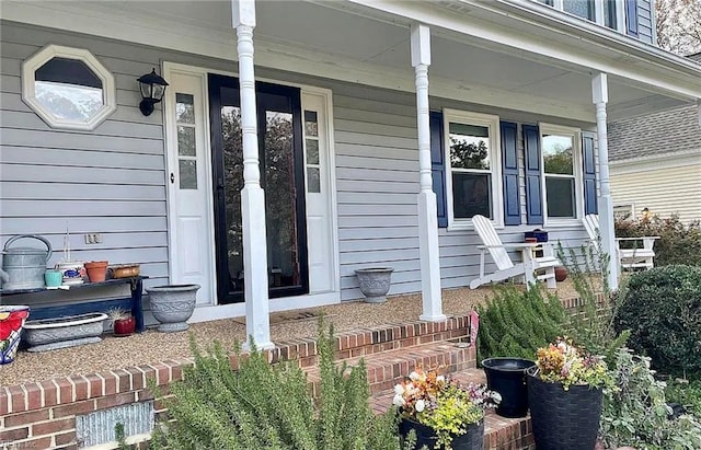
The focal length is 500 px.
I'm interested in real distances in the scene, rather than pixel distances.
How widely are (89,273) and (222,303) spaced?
1.06 metres

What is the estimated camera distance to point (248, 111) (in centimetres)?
293

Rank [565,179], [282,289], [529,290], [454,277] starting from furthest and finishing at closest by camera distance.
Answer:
[565,179] → [454,277] → [282,289] → [529,290]

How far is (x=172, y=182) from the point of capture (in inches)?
157

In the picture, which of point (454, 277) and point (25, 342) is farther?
point (454, 277)

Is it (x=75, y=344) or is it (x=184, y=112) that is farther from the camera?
(x=184, y=112)

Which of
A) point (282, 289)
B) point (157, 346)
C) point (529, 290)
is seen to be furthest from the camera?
point (282, 289)

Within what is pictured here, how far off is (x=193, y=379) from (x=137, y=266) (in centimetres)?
166

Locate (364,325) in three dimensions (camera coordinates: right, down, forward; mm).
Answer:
(98, 724, 3596)

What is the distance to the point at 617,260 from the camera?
5613 millimetres

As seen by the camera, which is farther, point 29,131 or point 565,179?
point 565,179

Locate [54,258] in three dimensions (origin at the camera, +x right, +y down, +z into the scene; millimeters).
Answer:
(-2070, 237, 3496)

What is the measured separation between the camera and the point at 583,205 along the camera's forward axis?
7172 millimetres

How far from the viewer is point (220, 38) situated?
163 inches

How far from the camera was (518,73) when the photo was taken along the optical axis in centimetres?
550

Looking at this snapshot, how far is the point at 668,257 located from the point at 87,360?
961cm

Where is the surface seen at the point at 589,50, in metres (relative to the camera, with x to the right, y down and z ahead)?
(2.36, -1.71, 4.93)

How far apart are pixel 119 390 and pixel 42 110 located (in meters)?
2.19

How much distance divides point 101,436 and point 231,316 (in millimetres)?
1846

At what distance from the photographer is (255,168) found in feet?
9.65

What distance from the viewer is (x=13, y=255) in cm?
317

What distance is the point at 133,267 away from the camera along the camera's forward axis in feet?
11.8

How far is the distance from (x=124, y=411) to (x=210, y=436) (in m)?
0.80
